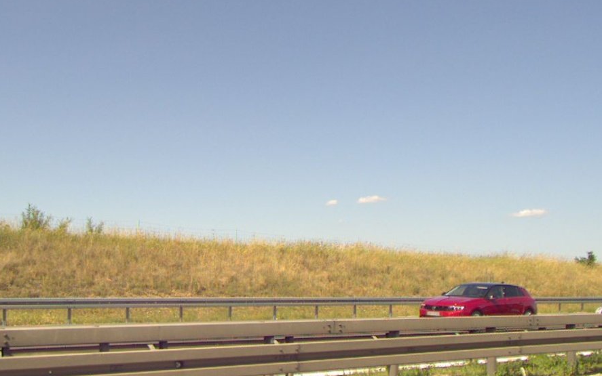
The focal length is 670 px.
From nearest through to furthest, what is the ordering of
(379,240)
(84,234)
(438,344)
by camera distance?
(438,344), (84,234), (379,240)

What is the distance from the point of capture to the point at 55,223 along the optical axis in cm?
2707

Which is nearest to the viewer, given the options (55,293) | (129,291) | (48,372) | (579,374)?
(48,372)

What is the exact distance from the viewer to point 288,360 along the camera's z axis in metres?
7.24

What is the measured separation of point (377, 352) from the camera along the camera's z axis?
8065 millimetres

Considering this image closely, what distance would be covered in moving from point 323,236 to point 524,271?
12.4m

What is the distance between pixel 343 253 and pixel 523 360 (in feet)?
78.8

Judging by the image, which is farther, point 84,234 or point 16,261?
point 84,234

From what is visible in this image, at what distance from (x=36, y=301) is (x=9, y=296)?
2.73 ft

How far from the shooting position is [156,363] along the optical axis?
613 cm

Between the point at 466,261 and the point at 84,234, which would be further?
the point at 466,261

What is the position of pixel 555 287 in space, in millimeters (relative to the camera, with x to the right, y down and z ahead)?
(14411, 5678, 41683)

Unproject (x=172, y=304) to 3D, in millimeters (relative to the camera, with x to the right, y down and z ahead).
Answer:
(-4628, 4051, 23699)

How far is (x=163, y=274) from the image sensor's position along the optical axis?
25.6 m

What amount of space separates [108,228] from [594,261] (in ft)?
116

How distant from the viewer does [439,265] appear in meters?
37.6

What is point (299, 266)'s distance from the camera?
30973 mm

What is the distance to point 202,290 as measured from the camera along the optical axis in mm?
25900

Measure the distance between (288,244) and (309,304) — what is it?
528 centimetres

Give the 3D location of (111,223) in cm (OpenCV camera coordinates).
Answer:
(-797, 140, 2739)

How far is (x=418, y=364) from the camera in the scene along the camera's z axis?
931 centimetres

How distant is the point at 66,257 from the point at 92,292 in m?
4.97
